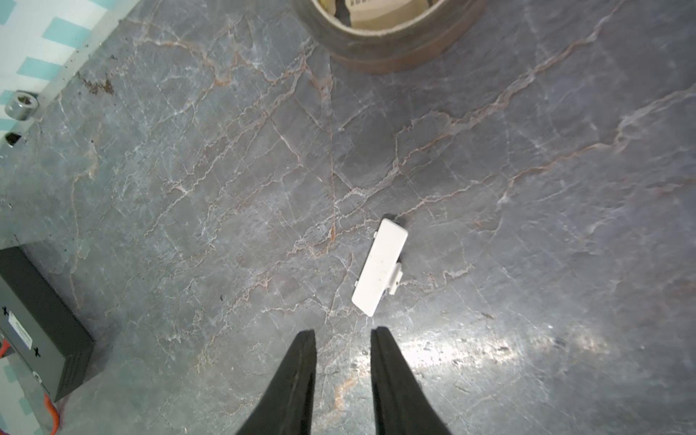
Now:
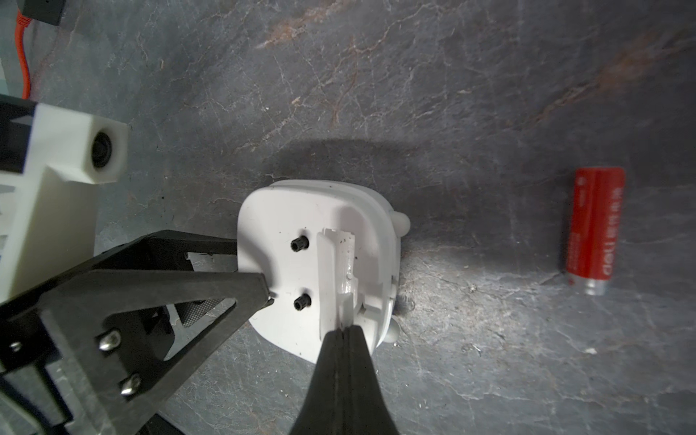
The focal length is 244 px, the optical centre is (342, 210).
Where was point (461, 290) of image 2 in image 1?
out of view
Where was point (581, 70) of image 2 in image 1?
out of view
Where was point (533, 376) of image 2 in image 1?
out of view
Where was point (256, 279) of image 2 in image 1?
moved
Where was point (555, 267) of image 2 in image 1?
out of view
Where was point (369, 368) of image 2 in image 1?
on the gripper
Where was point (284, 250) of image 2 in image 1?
out of view
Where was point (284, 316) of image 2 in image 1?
out of view
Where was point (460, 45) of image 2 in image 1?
out of view
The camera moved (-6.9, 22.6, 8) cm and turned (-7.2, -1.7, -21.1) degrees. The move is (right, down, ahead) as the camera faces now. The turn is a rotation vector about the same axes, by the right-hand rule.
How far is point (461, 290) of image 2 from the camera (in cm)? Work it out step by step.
In image 1: out of view, so can't triangulate
Depth ≈ 13.1 cm
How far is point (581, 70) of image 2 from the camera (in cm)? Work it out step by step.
In image 1: out of view, so can't triangulate
Depth ≈ 9.8 cm
